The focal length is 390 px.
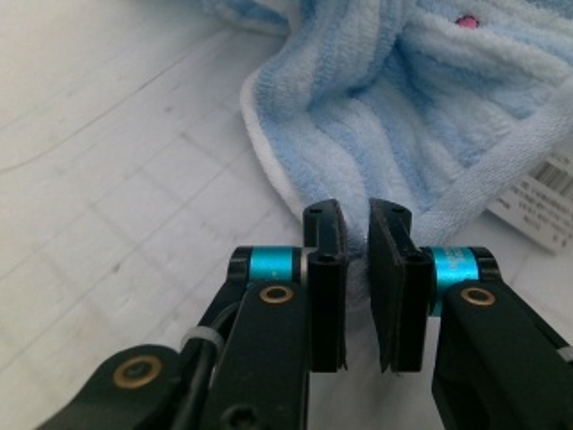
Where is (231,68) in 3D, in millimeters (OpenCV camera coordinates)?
(-22, -61, 163)

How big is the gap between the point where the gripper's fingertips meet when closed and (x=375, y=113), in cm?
4.6

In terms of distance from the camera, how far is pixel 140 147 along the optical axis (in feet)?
0.470

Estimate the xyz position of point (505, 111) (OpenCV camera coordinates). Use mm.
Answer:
(72, -34, 121)

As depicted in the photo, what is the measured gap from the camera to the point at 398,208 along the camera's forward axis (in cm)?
8.8

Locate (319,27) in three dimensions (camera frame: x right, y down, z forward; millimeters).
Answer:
(10, -58, 119)

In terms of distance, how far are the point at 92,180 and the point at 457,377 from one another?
0.126 m

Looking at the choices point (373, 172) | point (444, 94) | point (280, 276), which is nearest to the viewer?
point (280, 276)

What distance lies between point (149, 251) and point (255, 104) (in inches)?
2.18

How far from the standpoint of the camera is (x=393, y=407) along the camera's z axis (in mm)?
95

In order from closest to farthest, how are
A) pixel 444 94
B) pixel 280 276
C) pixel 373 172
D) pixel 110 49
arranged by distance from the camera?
1. pixel 280 276
2. pixel 373 172
3. pixel 444 94
4. pixel 110 49

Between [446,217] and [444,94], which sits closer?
[446,217]

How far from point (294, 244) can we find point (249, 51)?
0.344 ft

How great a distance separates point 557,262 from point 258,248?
8.7 centimetres

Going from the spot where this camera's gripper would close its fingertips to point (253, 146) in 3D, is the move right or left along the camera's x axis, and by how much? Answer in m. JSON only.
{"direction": "left", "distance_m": 0.029}

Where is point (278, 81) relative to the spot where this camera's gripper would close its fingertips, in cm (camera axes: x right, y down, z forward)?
(-2.1, -4.6, 0.5)

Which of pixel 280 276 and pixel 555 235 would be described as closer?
pixel 280 276

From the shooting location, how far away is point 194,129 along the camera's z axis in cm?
14.6

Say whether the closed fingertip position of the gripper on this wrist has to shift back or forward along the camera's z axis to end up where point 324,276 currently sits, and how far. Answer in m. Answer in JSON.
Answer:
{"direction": "back", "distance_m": 0.037}

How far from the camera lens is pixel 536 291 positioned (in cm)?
10.3

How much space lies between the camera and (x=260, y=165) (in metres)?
0.128

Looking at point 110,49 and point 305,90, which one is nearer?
point 305,90

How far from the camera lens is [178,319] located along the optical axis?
4.28 inches

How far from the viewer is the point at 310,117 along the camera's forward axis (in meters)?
0.124

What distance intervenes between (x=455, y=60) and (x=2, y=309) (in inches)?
6.41

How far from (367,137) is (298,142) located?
0.84 inches

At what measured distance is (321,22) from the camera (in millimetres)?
120
